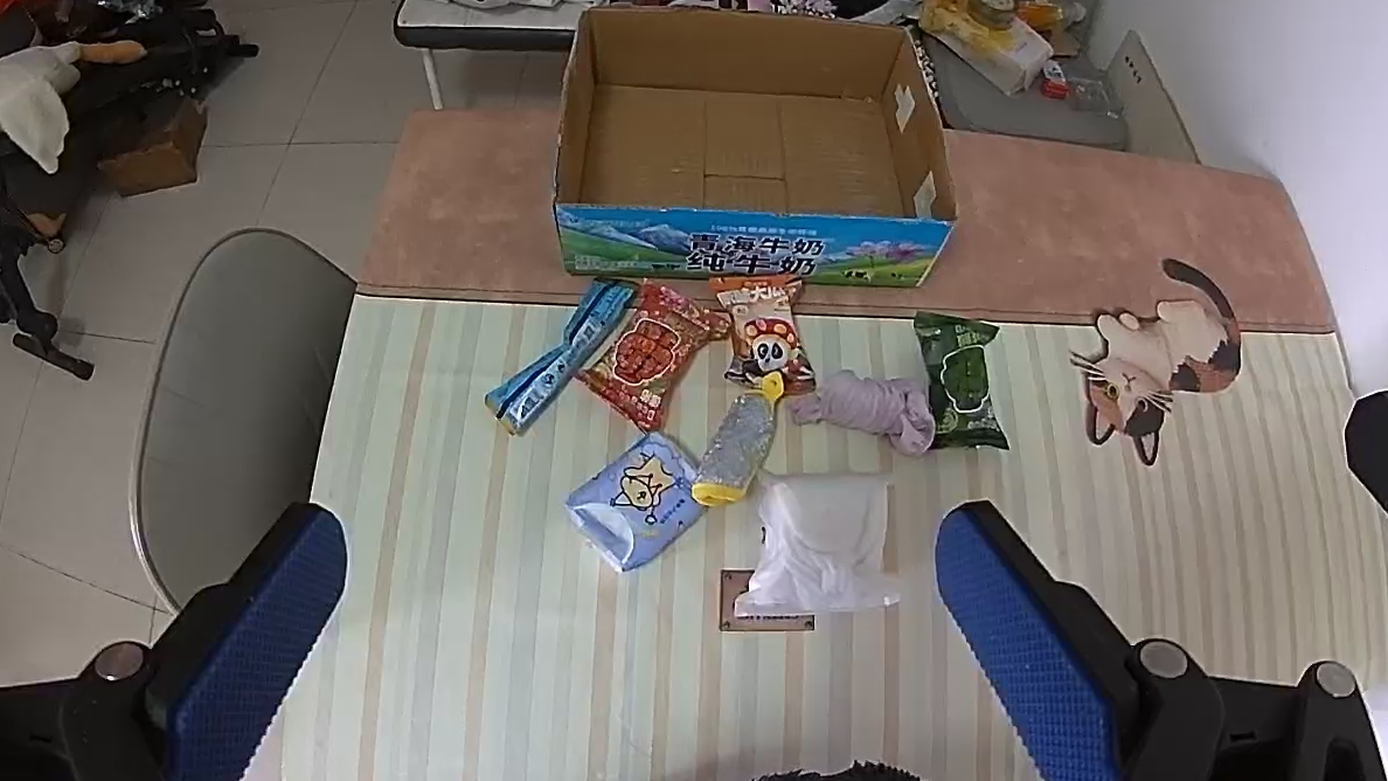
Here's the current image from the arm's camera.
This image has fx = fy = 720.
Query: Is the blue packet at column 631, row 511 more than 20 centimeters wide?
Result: No
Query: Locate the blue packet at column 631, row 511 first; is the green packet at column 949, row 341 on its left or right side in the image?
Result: Right
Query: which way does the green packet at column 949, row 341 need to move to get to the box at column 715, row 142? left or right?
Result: Left
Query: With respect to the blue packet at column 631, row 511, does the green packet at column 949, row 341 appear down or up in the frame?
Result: Up
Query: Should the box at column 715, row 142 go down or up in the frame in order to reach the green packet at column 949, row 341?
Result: Down
